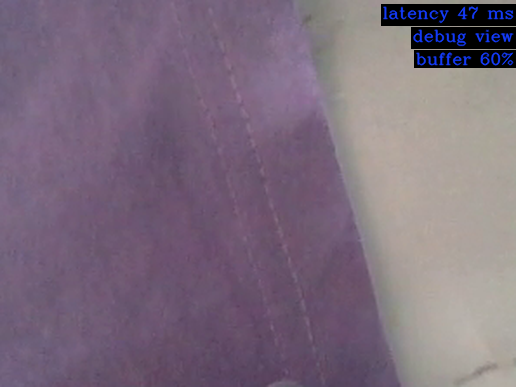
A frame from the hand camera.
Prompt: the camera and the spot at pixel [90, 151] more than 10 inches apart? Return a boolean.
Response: false

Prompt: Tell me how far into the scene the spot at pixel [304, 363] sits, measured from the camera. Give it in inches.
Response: 5.0 inches

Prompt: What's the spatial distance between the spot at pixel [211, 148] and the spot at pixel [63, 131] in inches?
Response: 1.1 inches

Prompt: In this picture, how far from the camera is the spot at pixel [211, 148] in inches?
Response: 5.0 inches

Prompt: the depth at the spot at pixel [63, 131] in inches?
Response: 5.0 inches

